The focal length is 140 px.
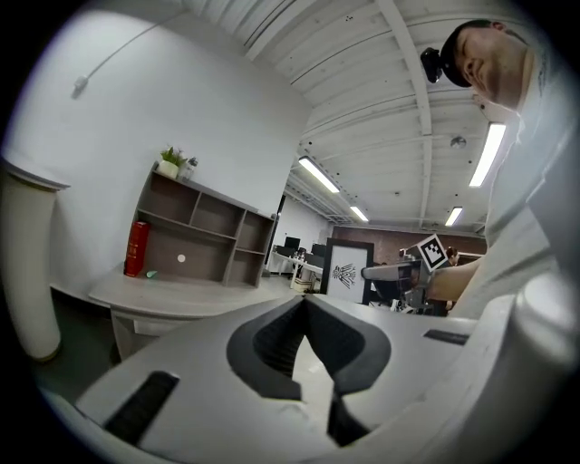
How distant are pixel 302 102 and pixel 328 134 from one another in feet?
2.25

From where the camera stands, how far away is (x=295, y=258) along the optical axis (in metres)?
3.51

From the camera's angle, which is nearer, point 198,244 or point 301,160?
point 198,244

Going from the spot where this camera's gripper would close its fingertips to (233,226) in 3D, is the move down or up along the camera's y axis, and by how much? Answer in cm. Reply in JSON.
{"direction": "up", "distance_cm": 8.4}

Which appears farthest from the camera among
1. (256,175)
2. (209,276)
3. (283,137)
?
(283,137)

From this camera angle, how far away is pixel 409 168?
73.39 inches

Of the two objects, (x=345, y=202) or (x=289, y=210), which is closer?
(x=345, y=202)

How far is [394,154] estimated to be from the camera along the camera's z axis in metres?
1.74

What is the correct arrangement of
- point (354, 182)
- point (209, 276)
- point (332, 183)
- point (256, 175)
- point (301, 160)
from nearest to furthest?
point (209, 276) < point (256, 175) < point (301, 160) < point (332, 183) < point (354, 182)

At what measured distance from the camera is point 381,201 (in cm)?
334.7

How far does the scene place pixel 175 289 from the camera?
1.776 feet

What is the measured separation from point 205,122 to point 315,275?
12.030 ft

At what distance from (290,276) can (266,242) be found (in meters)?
3.42

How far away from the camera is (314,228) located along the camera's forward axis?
16.312ft

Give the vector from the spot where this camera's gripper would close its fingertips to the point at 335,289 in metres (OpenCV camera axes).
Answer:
(0.078, 0.073, 0.160)

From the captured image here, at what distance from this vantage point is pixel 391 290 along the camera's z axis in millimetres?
261

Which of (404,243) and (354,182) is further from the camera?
(404,243)

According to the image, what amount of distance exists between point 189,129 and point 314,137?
1846 millimetres

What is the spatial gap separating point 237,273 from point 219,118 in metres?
1.20

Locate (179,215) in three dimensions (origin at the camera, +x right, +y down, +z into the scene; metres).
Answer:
(-0.723, -0.094, 0.706)

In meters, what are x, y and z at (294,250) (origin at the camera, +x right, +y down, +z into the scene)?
(-0.031, 0.527, 3.486)

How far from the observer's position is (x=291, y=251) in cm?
350.7

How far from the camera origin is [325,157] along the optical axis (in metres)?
2.35

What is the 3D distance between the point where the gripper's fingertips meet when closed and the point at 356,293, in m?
0.21

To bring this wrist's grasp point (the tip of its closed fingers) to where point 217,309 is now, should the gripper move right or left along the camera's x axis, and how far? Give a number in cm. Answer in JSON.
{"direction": "left", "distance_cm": 37.9}

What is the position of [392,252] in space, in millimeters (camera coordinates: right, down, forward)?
(3435, 787, 4201)

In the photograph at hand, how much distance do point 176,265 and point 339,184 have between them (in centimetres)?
339.8
